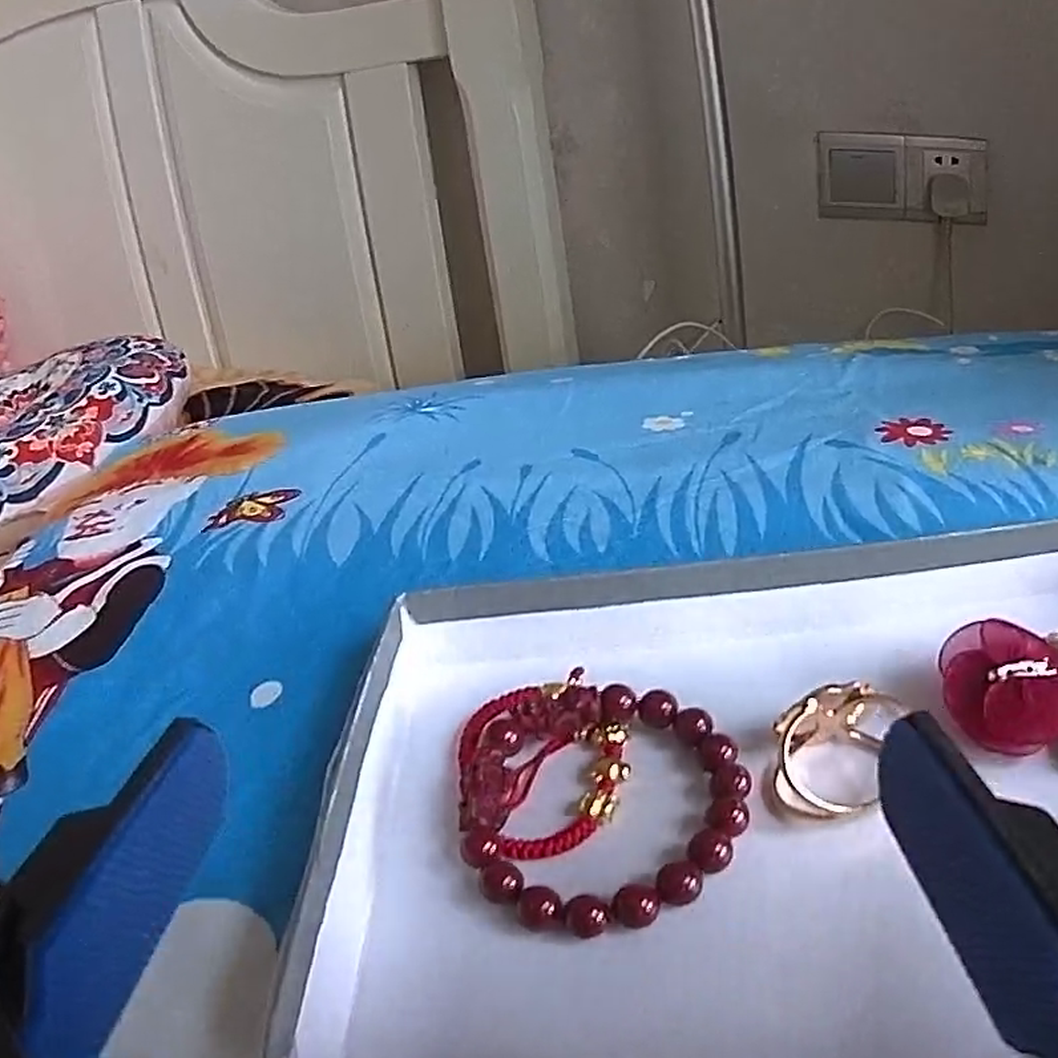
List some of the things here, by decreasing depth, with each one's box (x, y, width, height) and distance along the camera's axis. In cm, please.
1. red bead bracelet: [457, 670, 294, 268]; 22.0 cm
2. gold ring-shaped jewelry: [771, 682, 137, 139]; 20.6 cm

